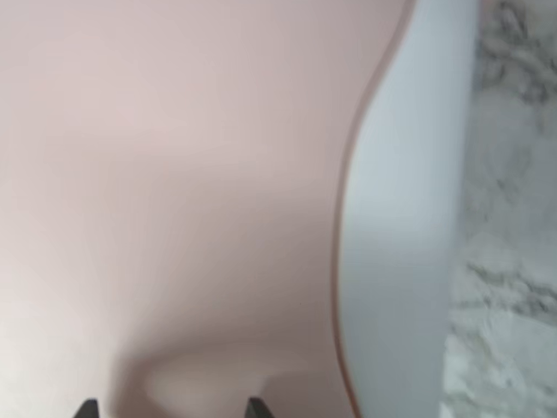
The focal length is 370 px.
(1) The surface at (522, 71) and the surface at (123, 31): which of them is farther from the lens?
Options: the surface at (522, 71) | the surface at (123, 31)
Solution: the surface at (522, 71)
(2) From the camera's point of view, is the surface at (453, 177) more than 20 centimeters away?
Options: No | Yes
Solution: No
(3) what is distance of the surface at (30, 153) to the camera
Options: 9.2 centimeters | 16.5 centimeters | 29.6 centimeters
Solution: 9.2 centimeters
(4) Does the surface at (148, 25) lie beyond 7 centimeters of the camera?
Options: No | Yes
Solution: Yes
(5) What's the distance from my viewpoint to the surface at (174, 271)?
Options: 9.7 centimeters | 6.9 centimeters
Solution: 9.7 centimeters
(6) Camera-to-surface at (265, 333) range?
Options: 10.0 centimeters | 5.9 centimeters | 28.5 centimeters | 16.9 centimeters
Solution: 10.0 centimeters
